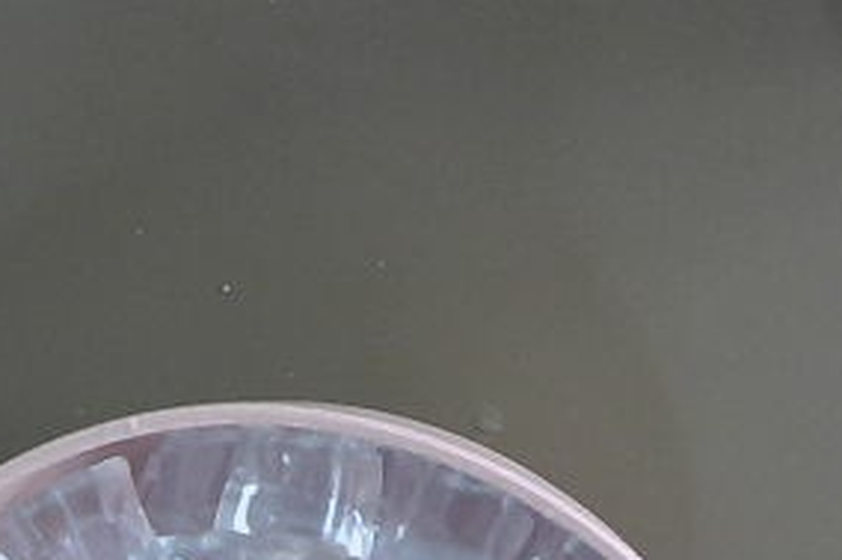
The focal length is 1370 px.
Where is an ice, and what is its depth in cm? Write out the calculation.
Position in the image: (300, 487)
Endpoints: (229, 472), (377, 504)
Apparent span = sqrt((377 - 229)^2 + (504 - 472)^2) = 151 px
Physical span: about 2.9 cm
Depth = focal length * physical span / apparent span = 1370 * 2.9 / 151 = 26.3 cm
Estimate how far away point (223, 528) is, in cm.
26.2
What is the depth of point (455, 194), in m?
0.336
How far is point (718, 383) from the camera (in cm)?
32.8
